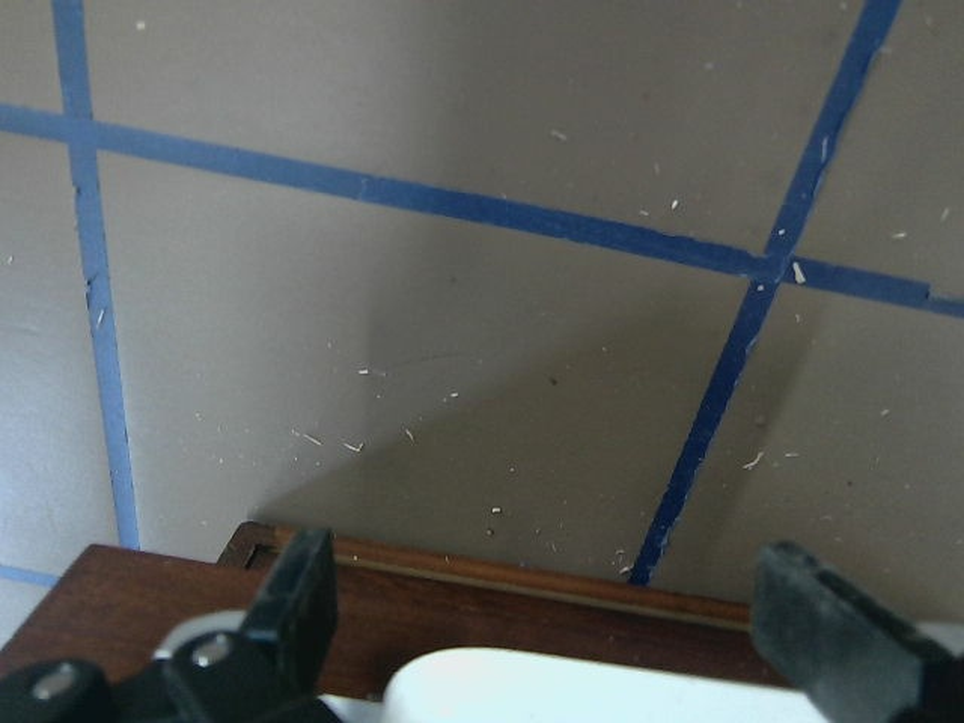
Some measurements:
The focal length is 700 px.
Relative to the gripper's current aim, how far over and up or down is the white bar handle near column 604, row 686? -> 1.6 centimetres right and 4.7 centimetres down
what's the forward distance to the white bar handle near column 604, row 686 from the fingertips along the approach axis -> 1.0 centimetres
